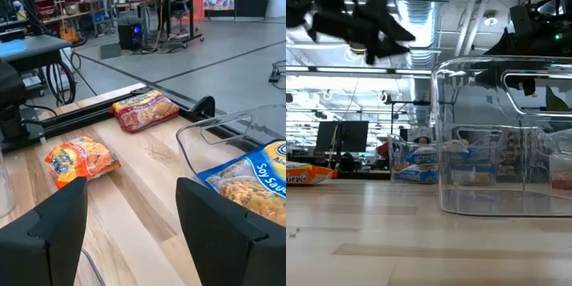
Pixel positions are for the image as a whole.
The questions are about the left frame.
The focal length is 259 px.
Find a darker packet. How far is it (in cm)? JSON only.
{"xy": [145, 109], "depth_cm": 57.8}
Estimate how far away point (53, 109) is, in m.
0.771
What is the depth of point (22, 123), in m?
0.608
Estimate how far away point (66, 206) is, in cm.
7.5
